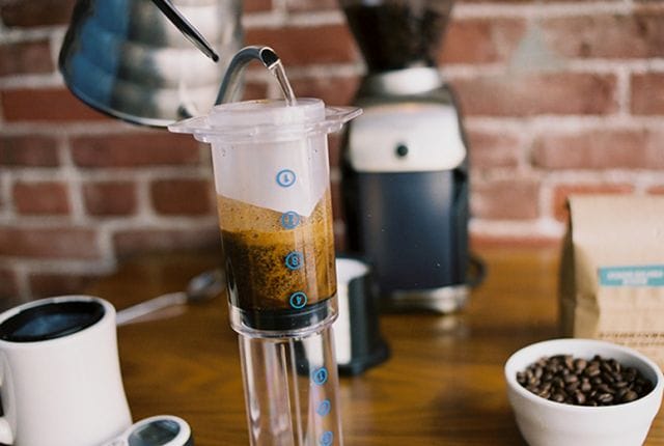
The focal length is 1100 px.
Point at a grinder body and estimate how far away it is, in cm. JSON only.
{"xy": [410, 190], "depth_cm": 89.7}
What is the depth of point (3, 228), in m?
1.184
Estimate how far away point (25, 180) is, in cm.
115.7
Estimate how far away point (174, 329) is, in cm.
93.1
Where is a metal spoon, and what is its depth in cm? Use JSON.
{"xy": [191, 295], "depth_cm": 98.9}
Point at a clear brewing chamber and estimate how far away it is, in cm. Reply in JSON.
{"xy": [275, 211], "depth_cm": 66.9}
